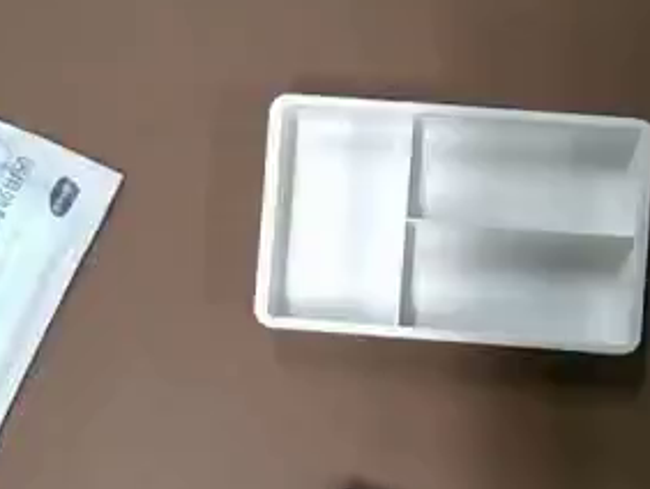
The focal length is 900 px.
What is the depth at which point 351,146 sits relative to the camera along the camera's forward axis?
0.59 metres

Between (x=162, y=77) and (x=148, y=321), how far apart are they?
0.16 meters

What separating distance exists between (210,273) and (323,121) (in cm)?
12.3

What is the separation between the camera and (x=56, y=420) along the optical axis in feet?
1.89

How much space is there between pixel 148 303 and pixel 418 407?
0.19m

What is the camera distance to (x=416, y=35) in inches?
23.40

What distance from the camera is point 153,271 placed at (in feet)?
1.92

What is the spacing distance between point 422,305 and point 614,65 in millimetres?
198

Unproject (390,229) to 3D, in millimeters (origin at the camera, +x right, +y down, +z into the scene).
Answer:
(42, -9, 581)

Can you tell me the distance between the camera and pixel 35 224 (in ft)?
1.91

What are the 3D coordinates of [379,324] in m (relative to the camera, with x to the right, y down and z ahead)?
(0.035, 0.052, 0.572)

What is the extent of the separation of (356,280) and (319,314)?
0.03m

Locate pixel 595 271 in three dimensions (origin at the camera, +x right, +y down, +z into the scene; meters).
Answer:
(0.174, 0.018, 0.576)

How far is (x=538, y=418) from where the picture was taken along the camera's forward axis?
0.57 m

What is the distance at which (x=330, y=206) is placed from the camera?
0.58m

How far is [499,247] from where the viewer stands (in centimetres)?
57.9

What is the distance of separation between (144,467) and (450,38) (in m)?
0.34

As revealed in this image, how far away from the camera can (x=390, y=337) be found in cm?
57.4
